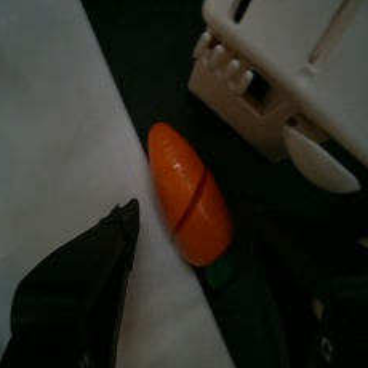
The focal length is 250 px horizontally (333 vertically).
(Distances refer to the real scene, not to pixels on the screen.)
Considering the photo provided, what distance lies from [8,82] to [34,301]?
5.60 inches

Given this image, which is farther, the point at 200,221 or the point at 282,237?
the point at 200,221

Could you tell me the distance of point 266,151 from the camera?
0.564 ft

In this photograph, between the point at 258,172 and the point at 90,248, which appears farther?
the point at 258,172

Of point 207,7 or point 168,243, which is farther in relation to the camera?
point 168,243

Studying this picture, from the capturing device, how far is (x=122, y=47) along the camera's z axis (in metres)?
0.175

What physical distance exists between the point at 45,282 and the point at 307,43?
0.309ft

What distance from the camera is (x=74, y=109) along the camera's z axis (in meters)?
0.166

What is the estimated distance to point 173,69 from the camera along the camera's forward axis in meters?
0.178

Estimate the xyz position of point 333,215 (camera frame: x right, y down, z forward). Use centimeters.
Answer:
(10.9, 1.7, 18.5)

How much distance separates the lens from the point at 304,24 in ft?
0.238

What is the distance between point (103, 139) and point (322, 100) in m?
0.130

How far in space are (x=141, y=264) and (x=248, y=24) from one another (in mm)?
124

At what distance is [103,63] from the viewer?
0.171 m

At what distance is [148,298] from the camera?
0.160 meters

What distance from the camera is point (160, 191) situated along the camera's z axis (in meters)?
0.150

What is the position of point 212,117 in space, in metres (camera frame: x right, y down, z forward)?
(0.020, -0.036, 0.180)
